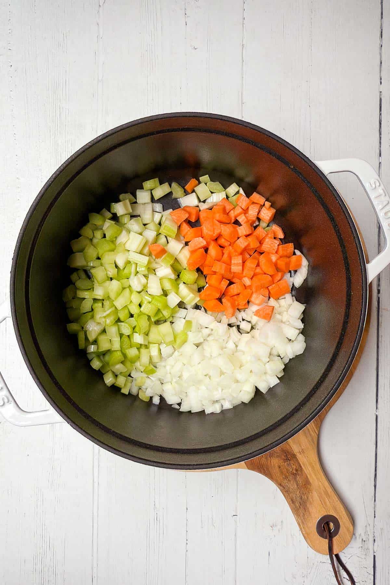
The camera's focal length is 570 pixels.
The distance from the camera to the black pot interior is 48.4 cm.
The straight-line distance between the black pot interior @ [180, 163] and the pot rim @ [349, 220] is 15.2 cm.
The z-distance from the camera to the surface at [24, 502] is 49.5 cm.
